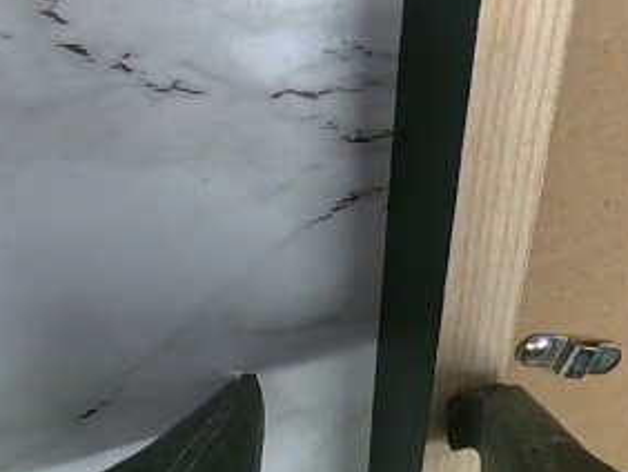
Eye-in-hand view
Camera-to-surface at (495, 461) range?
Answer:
126 millimetres.
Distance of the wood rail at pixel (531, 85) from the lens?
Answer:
119 millimetres.
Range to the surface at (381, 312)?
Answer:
154 millimetres.
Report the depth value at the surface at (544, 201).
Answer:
145 millimetres.
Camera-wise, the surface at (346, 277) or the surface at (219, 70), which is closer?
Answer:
The surface at (219, 70).
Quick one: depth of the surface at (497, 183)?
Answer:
125 millimetres.
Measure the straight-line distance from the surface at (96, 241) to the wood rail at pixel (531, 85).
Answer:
65 millimetres.
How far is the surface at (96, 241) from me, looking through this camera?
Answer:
128 millimetres.
